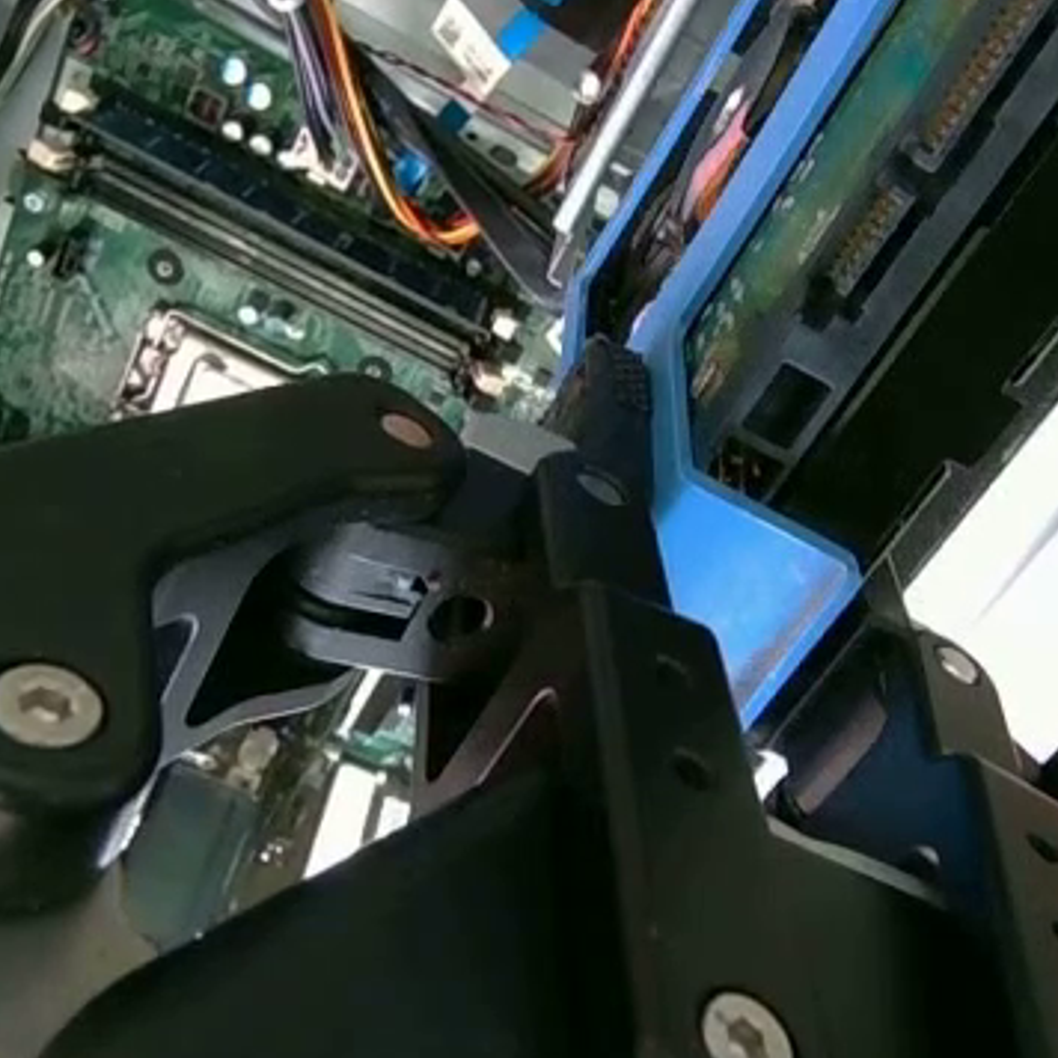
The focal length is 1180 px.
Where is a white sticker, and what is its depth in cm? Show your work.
Position in the image: (459, 31)
Opposite edges: (443, 10), (497, 85)
Apparent span = sqrt((497 - 443)**2 + (85 - 10)**2) = 92 px
Actual span ~ 2.5 cm
Distance from the camera = focal length * actual span / apparent span = 1180 * 2.5 / 92 = 32.1 cm
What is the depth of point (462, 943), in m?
0.071
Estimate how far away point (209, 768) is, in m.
0.451
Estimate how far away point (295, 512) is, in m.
0.096
